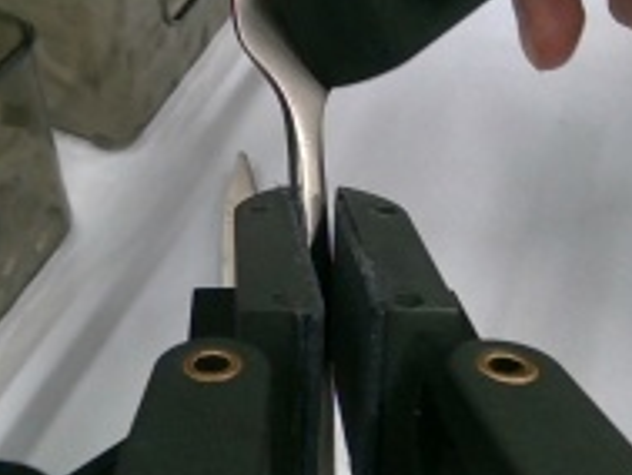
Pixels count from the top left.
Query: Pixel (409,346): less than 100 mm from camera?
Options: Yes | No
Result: Yes
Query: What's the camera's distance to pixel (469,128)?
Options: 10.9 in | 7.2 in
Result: 10.9 in
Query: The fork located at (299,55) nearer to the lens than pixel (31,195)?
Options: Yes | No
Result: Yes
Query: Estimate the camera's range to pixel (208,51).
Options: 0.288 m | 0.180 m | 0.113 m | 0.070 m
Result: 0.288 m
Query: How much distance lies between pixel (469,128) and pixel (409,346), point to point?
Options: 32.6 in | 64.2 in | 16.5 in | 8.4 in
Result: 8.4 in
